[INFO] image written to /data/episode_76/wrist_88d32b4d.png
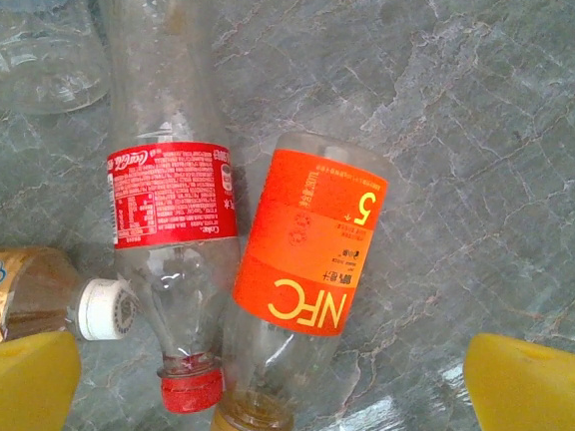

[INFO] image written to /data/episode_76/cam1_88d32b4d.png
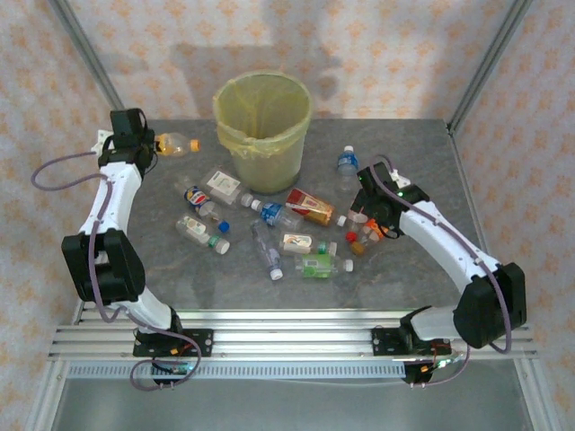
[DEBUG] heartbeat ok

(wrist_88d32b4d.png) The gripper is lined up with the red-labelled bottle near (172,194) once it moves 0.04 m to the left and 0.00 m up.
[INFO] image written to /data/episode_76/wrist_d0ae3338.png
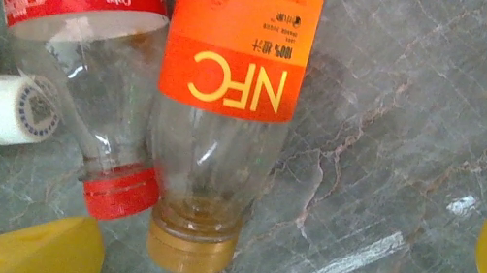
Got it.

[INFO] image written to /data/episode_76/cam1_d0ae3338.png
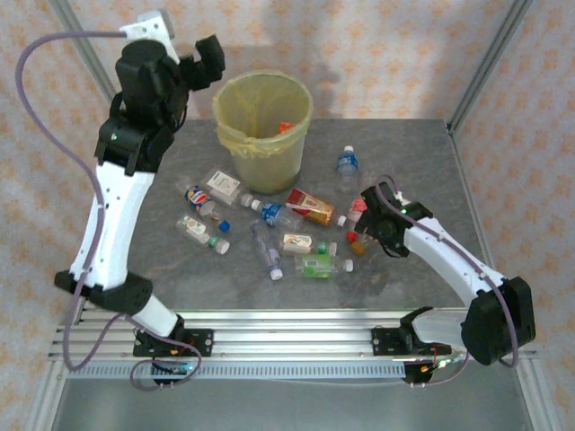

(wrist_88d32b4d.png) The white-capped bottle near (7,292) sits 0.15 m from the gripper's fingertips.
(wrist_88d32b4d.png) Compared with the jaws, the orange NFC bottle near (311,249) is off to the right.
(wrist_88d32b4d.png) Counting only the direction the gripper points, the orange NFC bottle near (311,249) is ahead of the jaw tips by 0.07 m.
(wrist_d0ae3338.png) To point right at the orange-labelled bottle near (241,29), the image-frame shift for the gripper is up.
